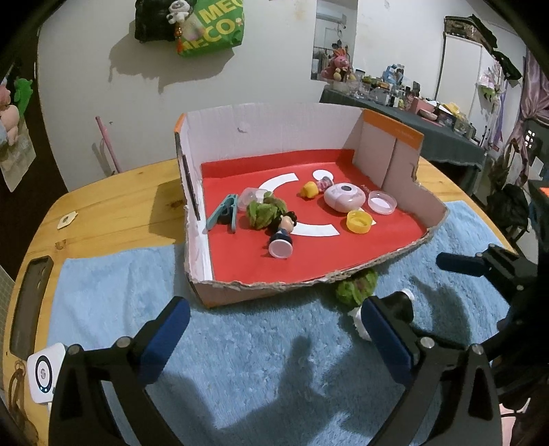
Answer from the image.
> hey which is further back, the wooden table at (113,205) or the green toy at (357,286)
the wooden table
> From this vantage point, how far off is the blue towel at (257,360) (cm)?
I'd estimate 13.6 centimetres.
> How far is the green toy at (357,286) away from the blue towel at (257,360) (cm)?
Around 9.4 centimetres.
> Checking: how far is pixel (273,211) from pixel (374,367) (cm)?
Looks like 17.5 centimetres.
> What distance is the cardboard box at (391,144) from the camera at (cm)?
Close to 25.1 centimetres.
> What distance is there between pixel (270,194) and the wooden table at (113,205) (cm)?
Close to 26.9 centimetres.
> is the camera less than 130 centimetres away from the cluttered dark table at (402,118)
Return a boolean.
true
> How far off is pixel (232,261) from the cardboard box at (391,144) (cm)?
I'd say 27.1 centimetres.
